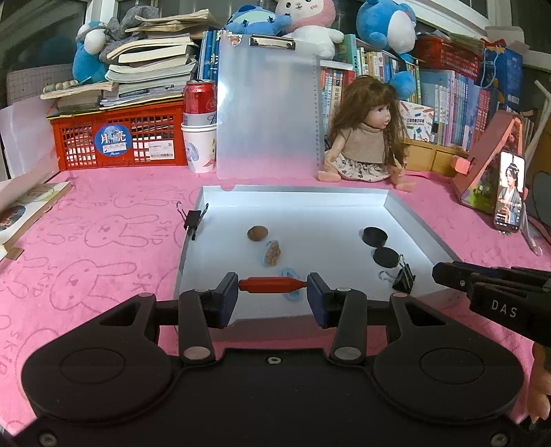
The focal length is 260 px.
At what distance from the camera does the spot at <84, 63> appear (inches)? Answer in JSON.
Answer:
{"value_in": 15.9}
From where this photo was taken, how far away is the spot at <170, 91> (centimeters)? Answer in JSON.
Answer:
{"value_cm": 44.7}
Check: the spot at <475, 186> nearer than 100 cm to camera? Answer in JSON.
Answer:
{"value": true}
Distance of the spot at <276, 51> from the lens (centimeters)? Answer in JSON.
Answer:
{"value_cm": 47.3}
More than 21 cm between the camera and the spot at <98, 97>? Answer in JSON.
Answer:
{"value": true}
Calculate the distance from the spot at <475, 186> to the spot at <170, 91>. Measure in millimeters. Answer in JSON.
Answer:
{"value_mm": 690}
